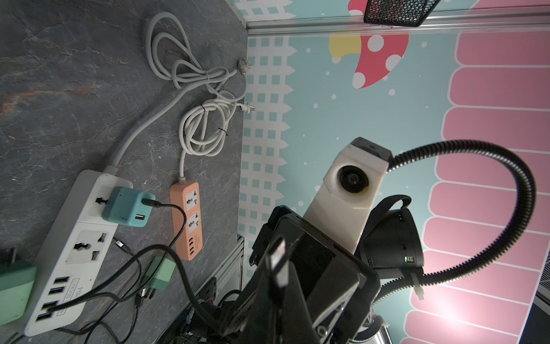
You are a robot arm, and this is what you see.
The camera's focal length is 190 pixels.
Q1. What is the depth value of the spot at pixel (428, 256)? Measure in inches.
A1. 24.1 inches

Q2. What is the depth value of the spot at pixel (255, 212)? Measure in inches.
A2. 29.8 inches

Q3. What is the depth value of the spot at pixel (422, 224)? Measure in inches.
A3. 23.9 inches

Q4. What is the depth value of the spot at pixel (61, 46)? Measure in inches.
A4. 8.1 inches

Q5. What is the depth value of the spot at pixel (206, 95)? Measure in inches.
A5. 17.9 inches

